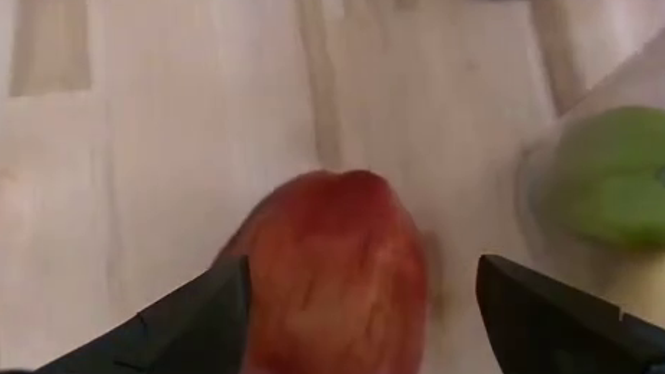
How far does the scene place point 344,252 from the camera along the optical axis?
0.12 m

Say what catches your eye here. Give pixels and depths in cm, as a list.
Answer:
- red apple (334, 311): 11.1 cm

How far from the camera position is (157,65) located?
0.19 meters

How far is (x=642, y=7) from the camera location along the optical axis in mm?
210

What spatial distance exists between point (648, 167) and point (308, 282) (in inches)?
4.03

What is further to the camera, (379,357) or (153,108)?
(153,108)

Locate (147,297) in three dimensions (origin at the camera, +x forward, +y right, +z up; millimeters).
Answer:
(168, -67, -40)

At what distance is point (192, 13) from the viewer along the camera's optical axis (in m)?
0.19

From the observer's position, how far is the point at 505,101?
19.6cm

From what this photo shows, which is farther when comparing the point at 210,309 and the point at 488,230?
the point at 488,230

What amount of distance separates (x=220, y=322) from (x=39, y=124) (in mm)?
142

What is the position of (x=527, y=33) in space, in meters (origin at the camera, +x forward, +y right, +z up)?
(0.203, 0.084, 0.066)

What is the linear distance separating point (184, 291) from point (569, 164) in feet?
0.43

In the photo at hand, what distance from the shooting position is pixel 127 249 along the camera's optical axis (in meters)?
0.17

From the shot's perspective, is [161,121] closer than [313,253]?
No

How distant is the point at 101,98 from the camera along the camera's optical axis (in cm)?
18.3

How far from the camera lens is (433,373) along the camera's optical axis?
0.17m

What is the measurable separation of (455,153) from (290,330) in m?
0.11
